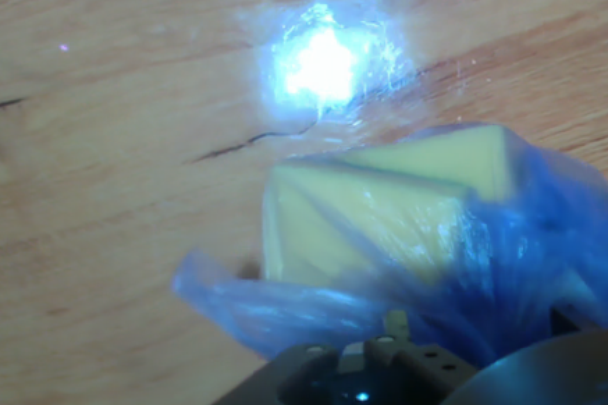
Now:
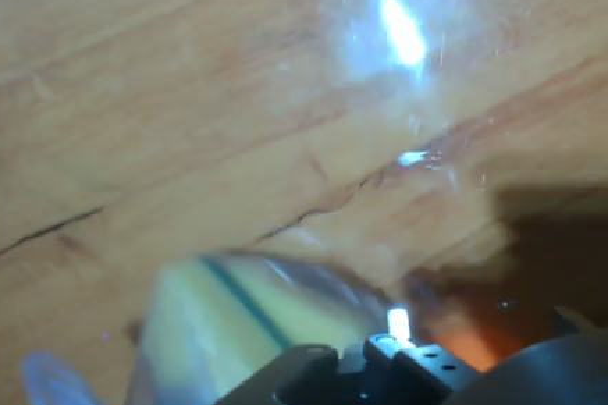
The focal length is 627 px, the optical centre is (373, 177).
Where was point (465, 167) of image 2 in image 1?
[440, 107]
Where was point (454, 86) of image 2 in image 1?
[438, 21]
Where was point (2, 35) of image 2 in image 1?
out of view
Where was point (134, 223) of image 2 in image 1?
[56, 122]
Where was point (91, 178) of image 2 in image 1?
[13, 64]
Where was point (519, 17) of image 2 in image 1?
out of view
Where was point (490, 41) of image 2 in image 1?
out of view
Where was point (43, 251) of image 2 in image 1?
out of view
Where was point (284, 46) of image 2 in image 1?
out of view
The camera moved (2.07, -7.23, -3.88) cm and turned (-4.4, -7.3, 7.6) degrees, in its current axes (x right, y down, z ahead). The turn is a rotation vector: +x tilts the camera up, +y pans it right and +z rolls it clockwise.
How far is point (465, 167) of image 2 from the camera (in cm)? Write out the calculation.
Same point in image 1: (440, 107)
Lens distortion: small
Without the rotation = (440, 107) rotated by (4.4, 7.3, -7.6) degrees = (510, 42)
Shift in y = 42 - 167 = -125 px
Pixels from centre = 42 - 177 = -135 px
Depth = (focal length × move down - pixels from centre × move ahead) / shift = (627 × (-7.23) - (-135) × (-3.88)) / (-125) = (-4533.21 - 523.8) / (-125) = -5057.01 / (-125) = 40.5 cm
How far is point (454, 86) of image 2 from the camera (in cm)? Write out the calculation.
Same point in image 1: (438, 21)
Lens distortion: small
Without the rotation = (438, 21) rotated by (4.4, 7.3, -7.6) degrees = (497, -48)
Shift in y = -48 - 86 = -134 px
Pixels from centre = -48 - 177 = -225 px
Depth = (focal length × move down - pixels from centre × move ahead) / shift = (627 × (-7.23) - (-225) × (-3.88)) / (-134) = (-4533.21 - 873) / (-134) = -5406.21 / (-134) = 40.3 cm
